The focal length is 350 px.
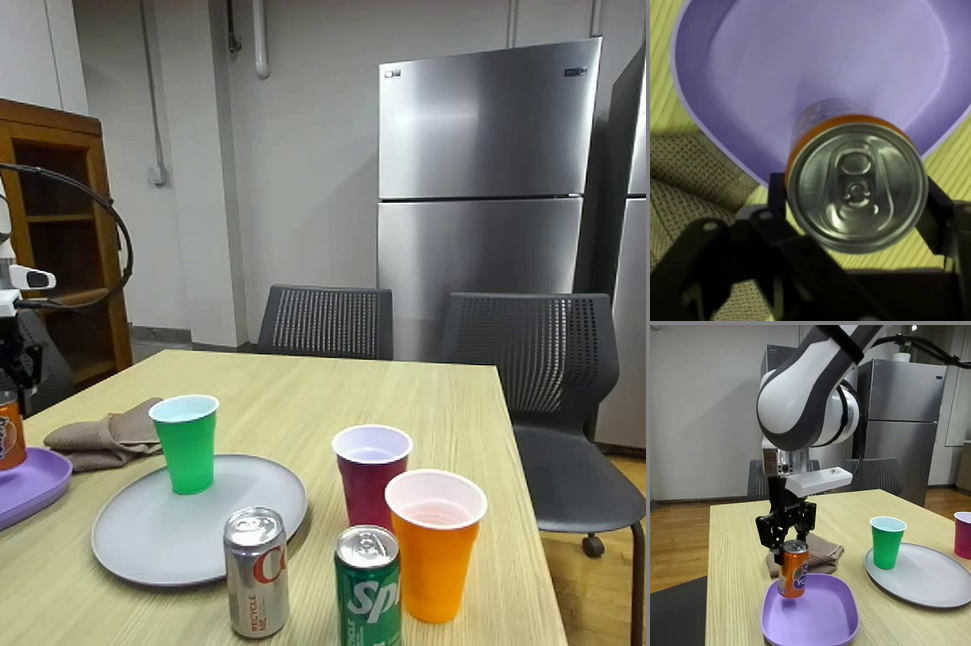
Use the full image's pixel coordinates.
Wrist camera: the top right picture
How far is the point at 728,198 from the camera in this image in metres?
0.270

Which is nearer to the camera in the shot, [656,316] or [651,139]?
[656,316]

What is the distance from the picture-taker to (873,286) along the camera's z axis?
0.310 ft

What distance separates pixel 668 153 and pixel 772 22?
11.9 centimetres

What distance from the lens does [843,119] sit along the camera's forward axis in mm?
144

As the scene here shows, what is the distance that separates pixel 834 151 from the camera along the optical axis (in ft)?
0.471

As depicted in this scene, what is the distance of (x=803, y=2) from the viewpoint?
24.6 centimetres

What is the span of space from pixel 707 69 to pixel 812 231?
152 mm

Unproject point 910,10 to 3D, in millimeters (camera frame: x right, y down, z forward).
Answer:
(70, -106, 255)

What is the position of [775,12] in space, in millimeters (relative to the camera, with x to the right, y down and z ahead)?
(-25, -103, 245)

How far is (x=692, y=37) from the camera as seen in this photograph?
0.743ft

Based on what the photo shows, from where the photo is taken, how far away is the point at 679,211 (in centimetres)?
24.5

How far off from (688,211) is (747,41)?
0.128 meters

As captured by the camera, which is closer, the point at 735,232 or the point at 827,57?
the point at 735,232

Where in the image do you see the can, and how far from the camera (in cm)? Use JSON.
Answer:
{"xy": [856, 188], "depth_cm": 14.7}

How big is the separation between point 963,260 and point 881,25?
20.1 centimetres

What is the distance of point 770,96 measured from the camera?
0.259 meters

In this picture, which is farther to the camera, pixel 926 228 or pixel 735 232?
pixel 926 228
